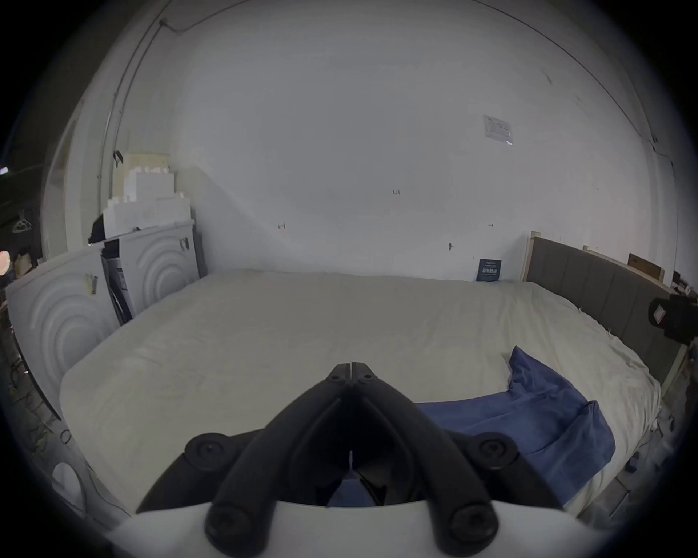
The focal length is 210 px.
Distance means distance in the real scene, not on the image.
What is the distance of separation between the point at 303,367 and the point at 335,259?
79.8 cm

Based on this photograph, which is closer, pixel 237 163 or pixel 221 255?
pixel 237 163

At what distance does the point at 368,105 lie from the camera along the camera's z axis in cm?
87.7

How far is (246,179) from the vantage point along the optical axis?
1.054 meters

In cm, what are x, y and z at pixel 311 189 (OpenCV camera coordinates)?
(-20.8, -49.7, 106.0)

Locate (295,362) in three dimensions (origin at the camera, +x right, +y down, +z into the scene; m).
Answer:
(-0.129, 0.197, 0.458)

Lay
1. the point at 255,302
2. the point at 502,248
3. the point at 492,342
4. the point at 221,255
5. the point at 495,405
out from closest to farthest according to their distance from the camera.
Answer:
1. the point at 495,405
2. the point at 492,342
3. the point at 255,302
4. the point at 502,248
5. the point at 221,255

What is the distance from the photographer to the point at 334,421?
7.4cm

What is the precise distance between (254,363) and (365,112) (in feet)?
4.119

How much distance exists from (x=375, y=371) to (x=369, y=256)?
2.620ft

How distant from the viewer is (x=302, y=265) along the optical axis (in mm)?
1201

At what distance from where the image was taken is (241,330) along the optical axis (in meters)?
0.561

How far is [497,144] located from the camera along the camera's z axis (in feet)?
2.849

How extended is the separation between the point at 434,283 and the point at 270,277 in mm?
851

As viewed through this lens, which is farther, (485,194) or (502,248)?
(502,248)

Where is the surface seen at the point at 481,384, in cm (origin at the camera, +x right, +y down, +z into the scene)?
(29.8, 23.8, 36.7)

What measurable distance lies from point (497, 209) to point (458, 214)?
282 millimetres

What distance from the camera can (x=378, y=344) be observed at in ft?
1.740

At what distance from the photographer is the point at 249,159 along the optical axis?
3.320ft

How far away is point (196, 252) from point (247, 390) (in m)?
1.312

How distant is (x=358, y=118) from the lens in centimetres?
91.1

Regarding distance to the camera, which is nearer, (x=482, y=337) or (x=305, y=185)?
(x=482, y=337)

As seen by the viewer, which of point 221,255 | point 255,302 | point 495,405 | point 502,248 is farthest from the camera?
point 221,255
